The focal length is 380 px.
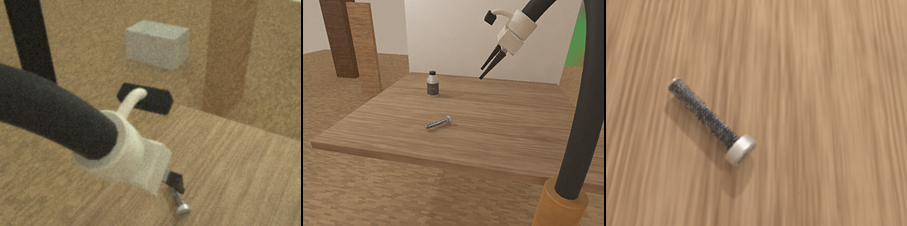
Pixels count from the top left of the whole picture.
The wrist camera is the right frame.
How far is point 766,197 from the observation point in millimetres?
346

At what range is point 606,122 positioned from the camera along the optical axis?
1.181 feet

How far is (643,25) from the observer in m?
0.408

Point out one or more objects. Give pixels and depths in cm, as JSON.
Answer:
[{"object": "bolt", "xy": [714, 123], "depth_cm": 34.6}]

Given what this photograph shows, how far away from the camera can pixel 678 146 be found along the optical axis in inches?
14.07
